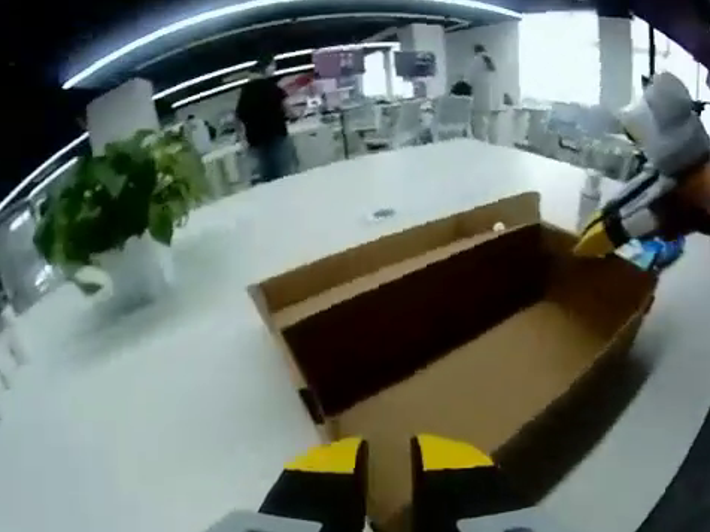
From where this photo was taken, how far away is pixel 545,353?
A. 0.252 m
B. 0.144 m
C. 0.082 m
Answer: A
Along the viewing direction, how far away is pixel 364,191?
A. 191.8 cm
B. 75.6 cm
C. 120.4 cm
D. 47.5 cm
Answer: B
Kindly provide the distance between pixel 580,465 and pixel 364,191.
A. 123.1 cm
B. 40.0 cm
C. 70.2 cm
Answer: C
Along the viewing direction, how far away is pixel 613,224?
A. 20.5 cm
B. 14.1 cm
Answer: A
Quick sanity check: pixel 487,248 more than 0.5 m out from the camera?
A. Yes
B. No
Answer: B
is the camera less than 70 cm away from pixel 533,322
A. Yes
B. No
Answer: A
